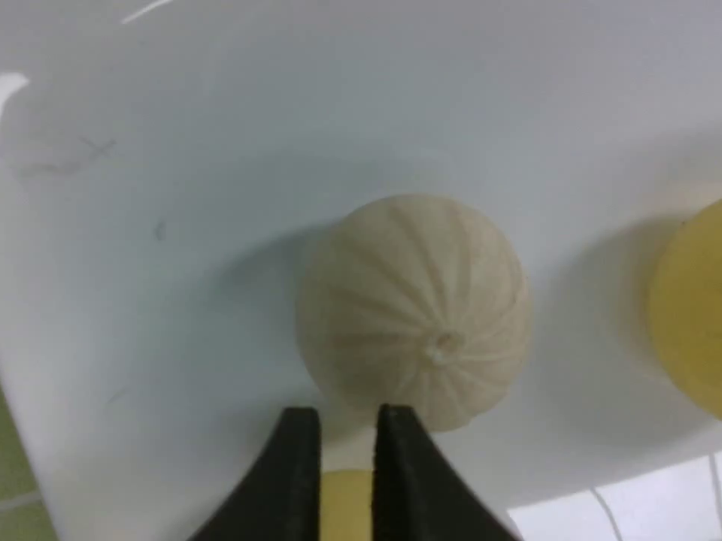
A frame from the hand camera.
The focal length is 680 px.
Locate the off-white bun and estimate the distance from the camera (centimetres). Format: JSON -> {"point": [414, 307], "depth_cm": 12.9}
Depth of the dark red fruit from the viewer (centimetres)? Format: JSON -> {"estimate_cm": null}
